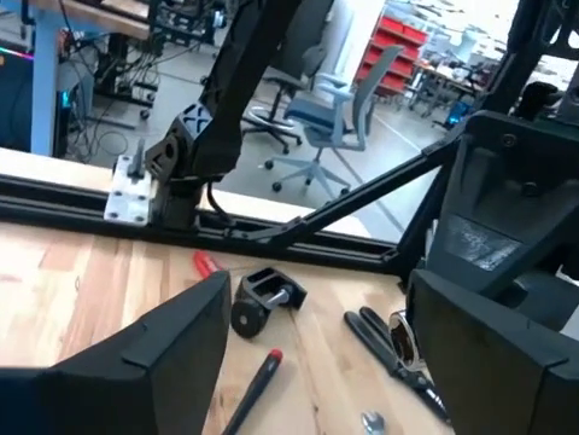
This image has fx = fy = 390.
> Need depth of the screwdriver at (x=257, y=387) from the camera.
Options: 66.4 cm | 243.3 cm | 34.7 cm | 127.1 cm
34.7 cm
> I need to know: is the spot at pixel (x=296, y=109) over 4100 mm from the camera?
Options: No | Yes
No
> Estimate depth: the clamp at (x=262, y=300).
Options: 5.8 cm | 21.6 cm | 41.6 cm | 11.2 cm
41.6 cm
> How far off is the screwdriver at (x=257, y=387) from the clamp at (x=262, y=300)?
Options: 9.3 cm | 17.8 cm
9.3 cm
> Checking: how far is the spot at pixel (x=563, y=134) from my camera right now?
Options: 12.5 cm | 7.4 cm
12.5 cm
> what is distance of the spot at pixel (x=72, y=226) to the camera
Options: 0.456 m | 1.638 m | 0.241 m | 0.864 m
0.456 m
